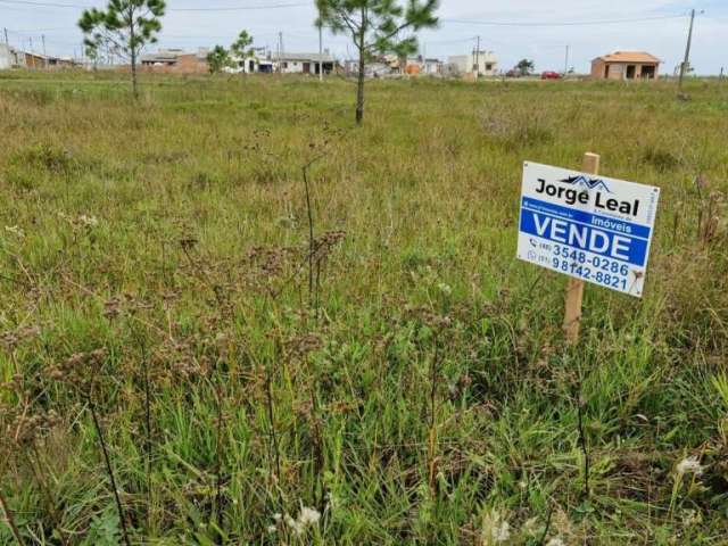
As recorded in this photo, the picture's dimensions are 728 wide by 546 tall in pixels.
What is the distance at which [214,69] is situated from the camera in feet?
126

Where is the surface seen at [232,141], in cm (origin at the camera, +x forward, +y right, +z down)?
(793, -198, -198)

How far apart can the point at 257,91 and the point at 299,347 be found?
60.8 ft

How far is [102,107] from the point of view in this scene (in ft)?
36.9

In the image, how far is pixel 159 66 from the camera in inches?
2628

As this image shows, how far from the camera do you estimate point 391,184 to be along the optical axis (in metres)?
5.35

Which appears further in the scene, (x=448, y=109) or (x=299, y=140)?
(x=448, y=109)

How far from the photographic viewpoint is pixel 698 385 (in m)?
2.07

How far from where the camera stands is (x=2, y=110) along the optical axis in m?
9.80

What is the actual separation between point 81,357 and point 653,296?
245 cm

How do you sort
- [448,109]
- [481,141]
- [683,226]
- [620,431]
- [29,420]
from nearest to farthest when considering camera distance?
[29,420]
[620,431]
[683,226]
[481,141]
[448,109]

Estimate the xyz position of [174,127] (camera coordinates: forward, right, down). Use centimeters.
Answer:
(895, -322, -246)

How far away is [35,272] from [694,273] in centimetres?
358

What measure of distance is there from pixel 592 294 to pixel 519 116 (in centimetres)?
654

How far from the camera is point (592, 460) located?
1.74m

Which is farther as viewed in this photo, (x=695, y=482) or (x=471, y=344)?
(x=471, y=344)

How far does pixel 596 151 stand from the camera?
23.3 feet

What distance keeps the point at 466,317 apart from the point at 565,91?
24.8 metres

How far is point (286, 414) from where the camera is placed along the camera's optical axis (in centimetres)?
184

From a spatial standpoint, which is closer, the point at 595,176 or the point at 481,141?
the point at 595,176

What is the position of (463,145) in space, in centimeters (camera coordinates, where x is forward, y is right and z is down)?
(756, 143, -184)

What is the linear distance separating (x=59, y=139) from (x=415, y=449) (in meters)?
7.56

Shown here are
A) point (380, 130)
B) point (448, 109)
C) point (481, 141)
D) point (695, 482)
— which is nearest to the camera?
point (695, 482)
